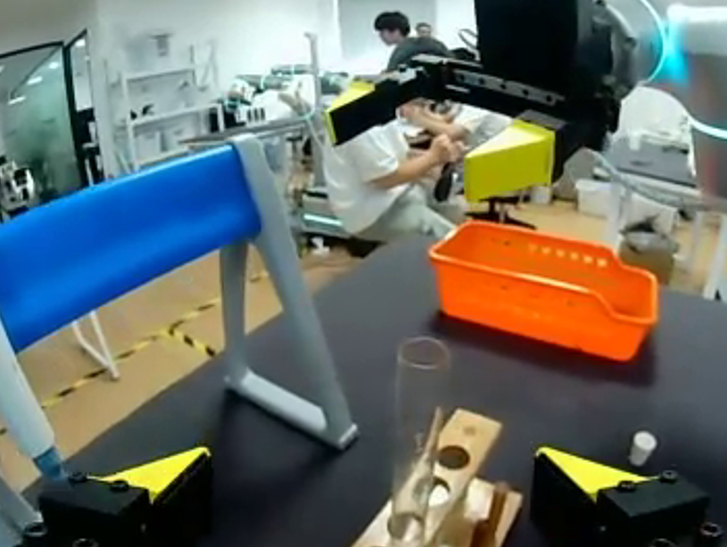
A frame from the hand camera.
the depth at pixel (11, 152)?
3.96 m
Please tell me whether pixel (572, 446) or pixel (137, 295) is farther from the camera.
Pixel (137, 295)
Pixel (228, 448) is it farther from camera than pixel (177, 336)?
No
Of the two, pixel (593, 191) and pixel (143, 322), which one is farther back?
Pixel (593, 191)
Can you estimate how far pixel (137, 295) is from pixel (572, 446)?
2.65 m
